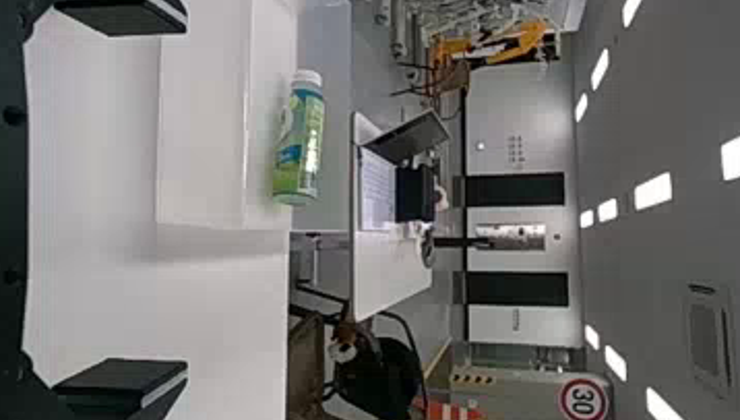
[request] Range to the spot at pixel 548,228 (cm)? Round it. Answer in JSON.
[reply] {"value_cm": 703}
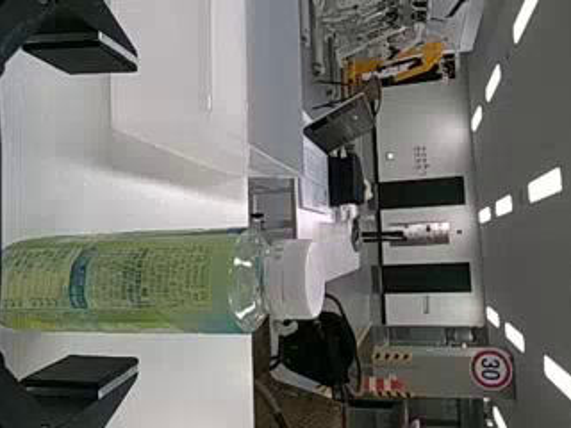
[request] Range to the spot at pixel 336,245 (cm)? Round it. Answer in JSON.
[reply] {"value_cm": 163}
